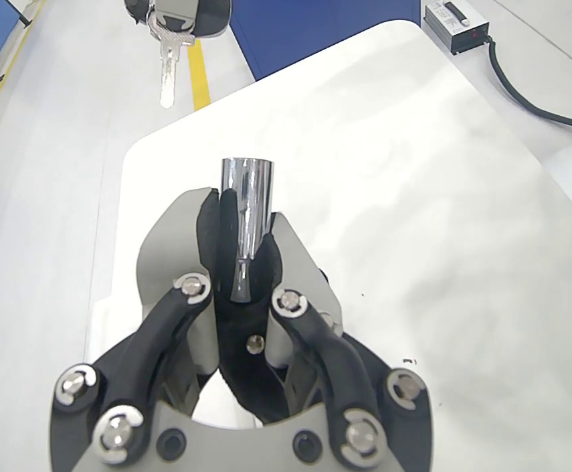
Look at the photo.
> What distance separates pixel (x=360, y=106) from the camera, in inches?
I'd say 19.5 inches.
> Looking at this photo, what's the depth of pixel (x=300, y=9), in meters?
About 1.008 meters from the camera.
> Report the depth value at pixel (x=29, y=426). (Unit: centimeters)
I'd estimate 110.6 centimeters.
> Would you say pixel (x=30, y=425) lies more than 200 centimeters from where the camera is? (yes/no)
No.
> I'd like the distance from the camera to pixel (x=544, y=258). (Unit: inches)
Its depth is about 13.3 inches.
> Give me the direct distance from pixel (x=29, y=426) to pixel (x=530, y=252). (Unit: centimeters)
My estimate is 162.0 centimeters.
